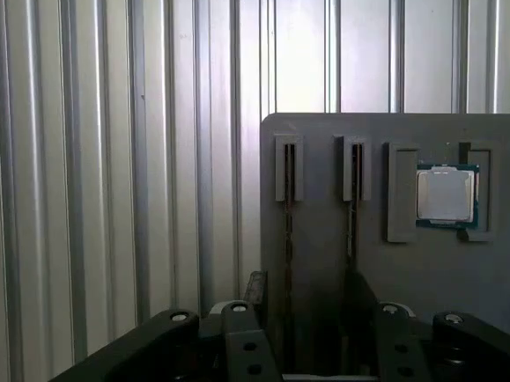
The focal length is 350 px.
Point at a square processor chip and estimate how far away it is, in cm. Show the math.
Location: (447, 187)
Endpoints: (447, 165), (447, 227)
Apparent span = 227 − 165 = 62 px
Real span ≈ 3.7 cm
Distance from the camera = focal length × real span / apparent span = 350 × 3.7 / 62 = 20.9 cm
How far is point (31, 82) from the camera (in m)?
0.21
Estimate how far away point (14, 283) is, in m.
0.22
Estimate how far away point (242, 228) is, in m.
0.21
